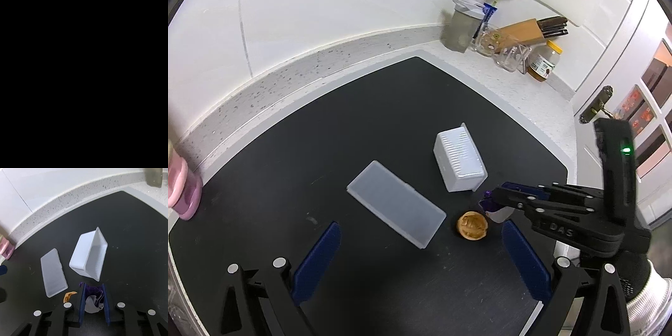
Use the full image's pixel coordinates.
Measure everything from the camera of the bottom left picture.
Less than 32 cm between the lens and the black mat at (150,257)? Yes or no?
Yes
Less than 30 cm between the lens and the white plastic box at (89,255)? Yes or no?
Yes
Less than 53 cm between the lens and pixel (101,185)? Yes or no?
Yes
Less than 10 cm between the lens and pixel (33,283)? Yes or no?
No
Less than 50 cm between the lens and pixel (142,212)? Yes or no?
Yes
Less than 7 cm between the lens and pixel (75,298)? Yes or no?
No
